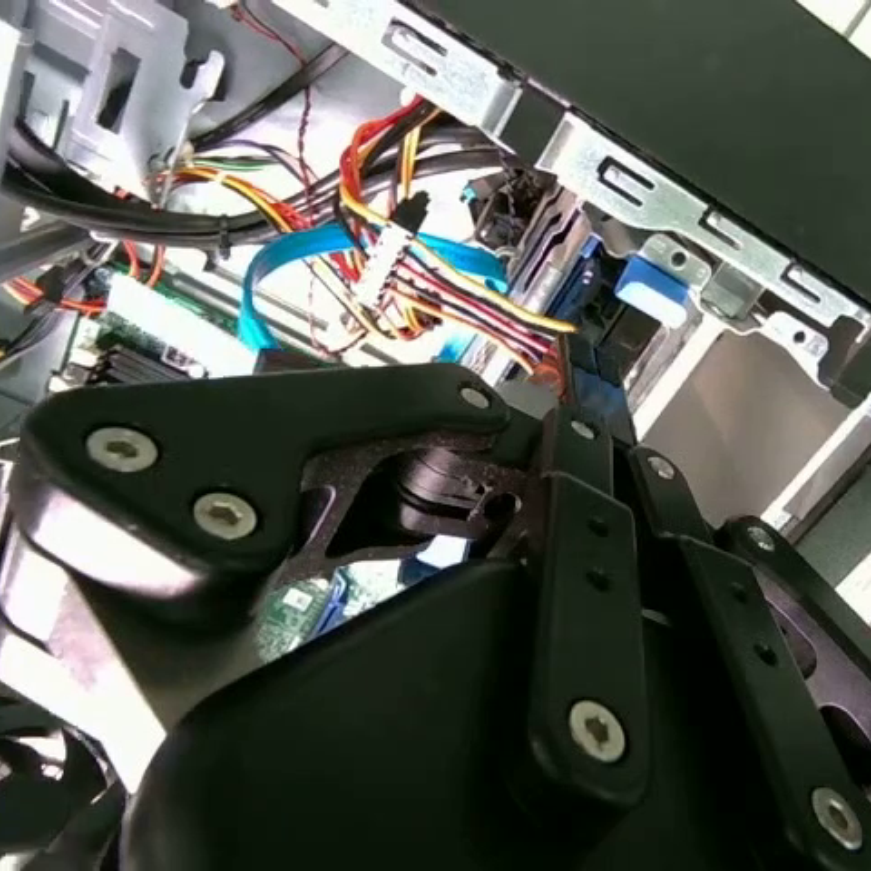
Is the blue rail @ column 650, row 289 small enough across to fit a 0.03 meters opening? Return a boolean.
true
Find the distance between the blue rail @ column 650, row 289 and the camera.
approx. 160 millimeters
